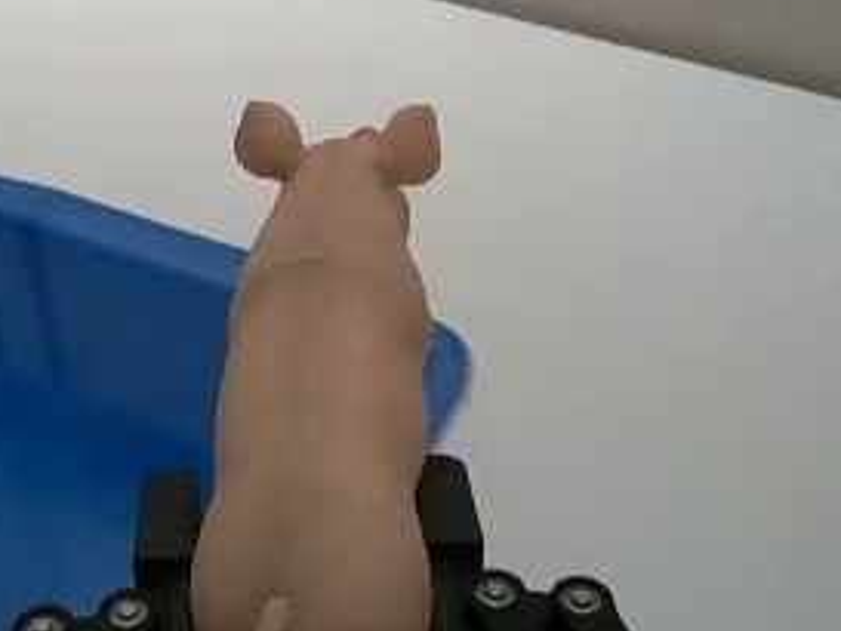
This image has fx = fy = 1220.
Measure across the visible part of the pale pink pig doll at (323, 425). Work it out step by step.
Actual size ≈ 2.7 cm
Edges: (217, 423), (423, 428)
Size in the image = sqrt((423 - 217)^2 + (428 - 423)^2) = 206 px
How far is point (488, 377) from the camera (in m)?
0.376
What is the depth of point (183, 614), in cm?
14.9
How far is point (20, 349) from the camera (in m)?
0.365
